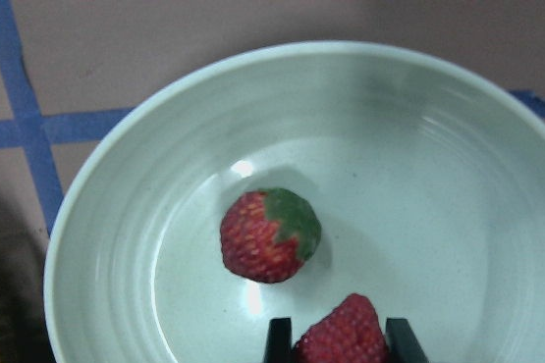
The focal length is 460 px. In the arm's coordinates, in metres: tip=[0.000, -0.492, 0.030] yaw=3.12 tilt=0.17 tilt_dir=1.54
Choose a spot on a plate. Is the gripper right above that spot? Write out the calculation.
Plate: pixel (460, 213)
Going straight down, the gripper lands at: (340, 345)
Error right in the picture ≈ 0.042 m
Error up in the picture ≈ 0.041 m
Picture right, in the arm's axes = (cos(yaw), sin(yaw)) = (cos(3.12), sin(3.12)) = (-1.000, 0.022)
Picture up, in the arm's axes = (-sin(yaw), cos(yaw)) = (-0.022, -1.000)
Move = error right × picture right + error up × picture up = 0.042 × (-1.000, 0.022) + 0.041 × (-0.022, -1.000) = (-0.043, -0.040) m
Goal = tip + move = (0.000, -0.492) + (-0.043, -0.040) = (-0.043, -0.532) m
Distance to move = √((-0.043)² + (-0.040)²) = 0.059 m
Lined up (within 0.02 m)? 0.059 ≥ 0.02, so no
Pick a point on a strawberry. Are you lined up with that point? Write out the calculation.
Strawberry: pixel (272, 228)
Going straight down, the gripper lands at: (340, 345)
Error right in the picture ≈ -0.022 m
Error up in the picture ≈ 0.045 m
Picture right, in the arm's axes = (cos(yaw), sin(yaw)) = (cos(3.12), sin(3.12)) = (-1.000, 0.022)
Picture up, in the arm's axes = (-sin(yaw), cos(yaw)) = (-0.022, -1.000)
Move = error right × picture right + error up × picture up = -0.022 × (-1.000, 0.022) + 0.045 × (-0.022, -1.000) = (0.021, -0.045) m
Goal = tip + move = (0.000, -0.492) + (0.021, -0.045) = (0.021, -0.537) m
Distance to move = √(0.021² + (-0.045)²) = 0.050 m
Lined up (within 0.02 m)? 0.050 ≥ 0.02, so no
